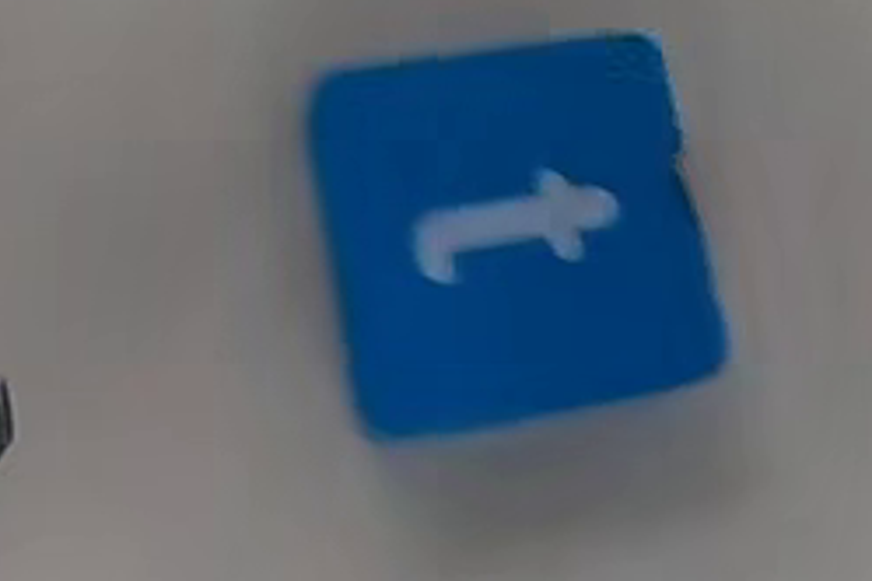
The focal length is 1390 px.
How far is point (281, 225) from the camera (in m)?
0.134
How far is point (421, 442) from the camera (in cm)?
13.1
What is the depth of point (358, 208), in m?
0.124
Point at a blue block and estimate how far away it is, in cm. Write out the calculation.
Location: (520, 257)
Opposite edges: (333, 262), (689, 200)
Size in the image = √((689 − 333)² + (262 − 200)²) = 361 px
Physical size ≈ 3.3 cm
Depth = focal length × physical size ÷ size in the image = 1390 × 3.3 ÷ 361 = 12.7 cm
